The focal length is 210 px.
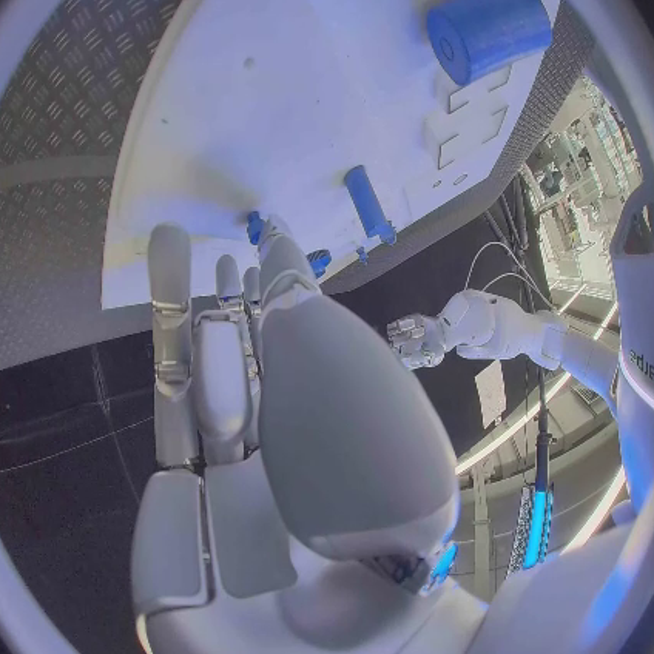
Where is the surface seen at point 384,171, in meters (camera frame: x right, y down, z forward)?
(0.052, -0.108, 0.160)

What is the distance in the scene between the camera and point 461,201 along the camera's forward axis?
1.060 feet

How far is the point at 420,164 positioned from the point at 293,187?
127mm

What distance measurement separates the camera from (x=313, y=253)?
0.26m

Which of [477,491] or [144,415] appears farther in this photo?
[477,491]

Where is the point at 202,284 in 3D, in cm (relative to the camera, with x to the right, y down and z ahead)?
(-12.9, -3.5, 19.2)

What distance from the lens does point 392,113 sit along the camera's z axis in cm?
10.3

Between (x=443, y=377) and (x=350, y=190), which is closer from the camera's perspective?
(x=350, y=190)

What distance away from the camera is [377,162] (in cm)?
14.4

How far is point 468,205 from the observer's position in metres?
0.37

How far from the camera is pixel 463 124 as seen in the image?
0.11 m

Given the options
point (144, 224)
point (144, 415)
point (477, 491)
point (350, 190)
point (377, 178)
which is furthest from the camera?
point (477, 491)

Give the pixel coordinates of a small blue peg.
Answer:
(256, 229)

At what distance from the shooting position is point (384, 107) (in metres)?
0.10

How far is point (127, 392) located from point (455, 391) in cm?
147.5

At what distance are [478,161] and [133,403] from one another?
94.4 cm

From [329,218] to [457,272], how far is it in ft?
2.40

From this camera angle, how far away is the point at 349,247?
31.0 cm
